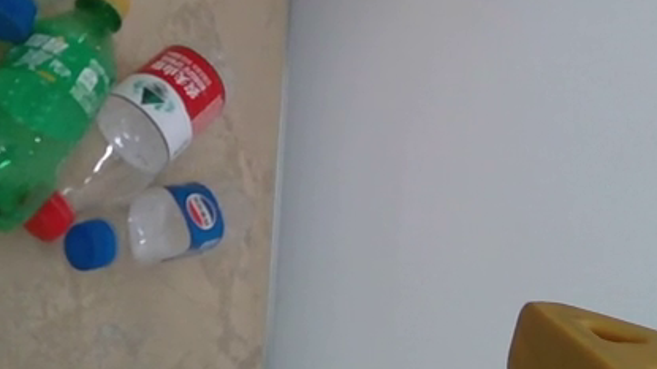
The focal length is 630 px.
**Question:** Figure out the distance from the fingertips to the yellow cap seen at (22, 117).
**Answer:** About 0.252 m

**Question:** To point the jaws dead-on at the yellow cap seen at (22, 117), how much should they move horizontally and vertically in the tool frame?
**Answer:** 0.114 m left, 0.076 m down

